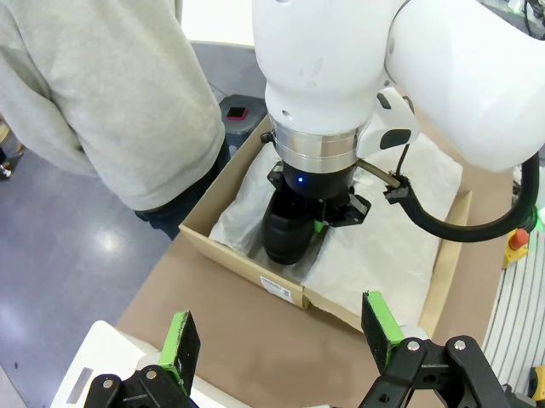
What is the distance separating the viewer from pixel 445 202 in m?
0.503

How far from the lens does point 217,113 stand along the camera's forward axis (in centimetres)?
75.6

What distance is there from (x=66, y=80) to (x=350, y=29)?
473 millimetres

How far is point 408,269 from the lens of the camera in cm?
45.8

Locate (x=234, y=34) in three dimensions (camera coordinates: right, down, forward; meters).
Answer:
(-0.128, -0.591, 0.929)

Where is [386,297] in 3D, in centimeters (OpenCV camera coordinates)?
(17.1, 13.4, 43.1)

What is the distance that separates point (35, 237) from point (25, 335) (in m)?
0.729

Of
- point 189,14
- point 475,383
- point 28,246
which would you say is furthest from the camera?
point 28,246

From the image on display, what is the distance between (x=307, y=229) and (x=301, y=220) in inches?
0.92

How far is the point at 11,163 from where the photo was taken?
7.530ft

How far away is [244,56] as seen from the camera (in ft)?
7.682

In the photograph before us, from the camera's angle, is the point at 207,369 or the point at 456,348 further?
the point at 207,369

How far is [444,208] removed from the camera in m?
0.502

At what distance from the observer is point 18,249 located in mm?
1761

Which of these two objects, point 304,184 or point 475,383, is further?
point 304,184

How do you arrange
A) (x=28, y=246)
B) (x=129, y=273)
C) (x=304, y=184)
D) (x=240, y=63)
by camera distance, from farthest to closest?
(x=240, y=63) > (x=28, y=246) > (x=129, y=273) > (x=304, y=184)

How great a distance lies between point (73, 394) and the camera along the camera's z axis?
13.26 inches

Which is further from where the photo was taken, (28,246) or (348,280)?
(28,246)

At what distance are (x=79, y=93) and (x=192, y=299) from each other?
0.414m

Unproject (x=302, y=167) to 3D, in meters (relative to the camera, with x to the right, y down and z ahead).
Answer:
(0.025, -0.035, 0.255)

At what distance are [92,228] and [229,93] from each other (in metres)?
1.335

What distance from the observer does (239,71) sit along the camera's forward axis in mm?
2242

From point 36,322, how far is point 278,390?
74.93 inches
